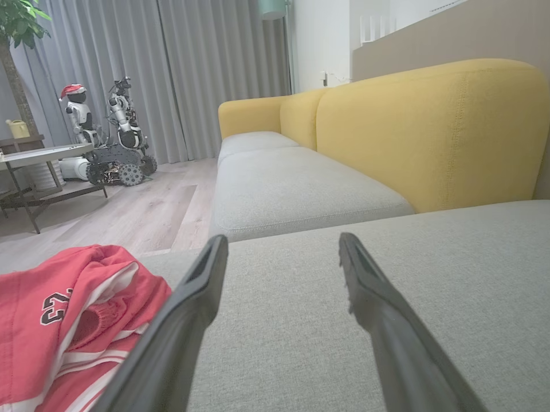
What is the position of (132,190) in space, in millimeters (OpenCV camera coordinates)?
(-1261, -139, 2508)

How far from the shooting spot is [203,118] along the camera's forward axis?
363.3 cm

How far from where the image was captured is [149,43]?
3.30 metres

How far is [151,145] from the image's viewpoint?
11.866ft

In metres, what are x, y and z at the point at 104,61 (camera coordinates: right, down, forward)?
(-1.973, -1.678, 3.287)

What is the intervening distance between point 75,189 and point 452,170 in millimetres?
3180

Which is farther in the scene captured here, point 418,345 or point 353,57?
point 353,57

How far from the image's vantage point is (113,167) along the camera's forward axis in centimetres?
279.3

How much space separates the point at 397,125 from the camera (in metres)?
0.86

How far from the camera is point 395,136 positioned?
879 mm

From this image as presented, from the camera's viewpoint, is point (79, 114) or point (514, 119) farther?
point (79, 114)

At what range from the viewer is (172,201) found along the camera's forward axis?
6.895ft

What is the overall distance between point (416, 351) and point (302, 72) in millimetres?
3281

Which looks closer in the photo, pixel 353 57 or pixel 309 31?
pixel 353 57

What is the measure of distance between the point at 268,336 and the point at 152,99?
3.80 m

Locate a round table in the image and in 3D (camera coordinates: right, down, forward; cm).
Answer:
(23,157), at (-154.6, -29.9, 170.9)

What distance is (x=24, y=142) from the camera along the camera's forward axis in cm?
234.6

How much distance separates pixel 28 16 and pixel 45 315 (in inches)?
138.93
